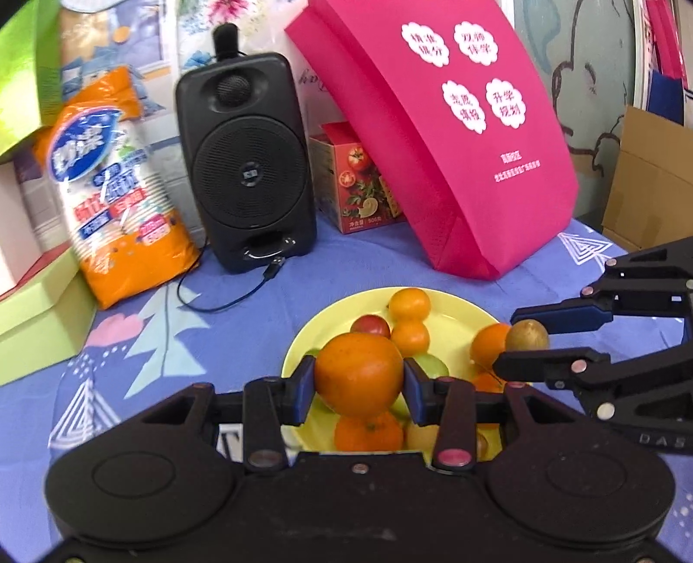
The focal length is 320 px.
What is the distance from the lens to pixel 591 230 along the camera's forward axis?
393 millimetres

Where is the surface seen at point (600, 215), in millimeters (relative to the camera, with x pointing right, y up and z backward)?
(952, 280, -980)

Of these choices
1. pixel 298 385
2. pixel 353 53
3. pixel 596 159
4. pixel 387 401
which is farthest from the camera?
pixel 596 159

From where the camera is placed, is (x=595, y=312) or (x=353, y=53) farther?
(x=353, y=53)

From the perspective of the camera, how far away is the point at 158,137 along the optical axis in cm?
32.5

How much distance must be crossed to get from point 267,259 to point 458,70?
0.327 metres

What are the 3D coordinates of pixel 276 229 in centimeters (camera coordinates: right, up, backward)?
(-8.7, 6.1, -33.7)

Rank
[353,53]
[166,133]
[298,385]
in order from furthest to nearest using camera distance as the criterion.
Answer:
[166,133], [353,53], [298,385]

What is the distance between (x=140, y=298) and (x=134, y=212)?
0.101 meters

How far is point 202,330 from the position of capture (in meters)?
0.277

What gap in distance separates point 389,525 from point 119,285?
1.246 ft

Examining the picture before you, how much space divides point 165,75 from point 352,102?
245mm

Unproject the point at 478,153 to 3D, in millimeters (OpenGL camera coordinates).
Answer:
(129, 143, -308)

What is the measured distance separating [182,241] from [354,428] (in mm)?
295

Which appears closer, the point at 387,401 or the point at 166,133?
the point at 387,401

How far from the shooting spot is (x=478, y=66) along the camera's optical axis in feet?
1.085

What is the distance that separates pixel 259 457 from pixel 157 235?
0.337m

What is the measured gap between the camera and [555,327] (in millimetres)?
164

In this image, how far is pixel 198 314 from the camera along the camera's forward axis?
29.4 cm

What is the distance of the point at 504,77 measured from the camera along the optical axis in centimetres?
34.1

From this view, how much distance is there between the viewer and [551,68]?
1.693 ft

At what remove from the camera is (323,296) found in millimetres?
310

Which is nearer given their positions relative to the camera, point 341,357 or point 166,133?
point 341,357
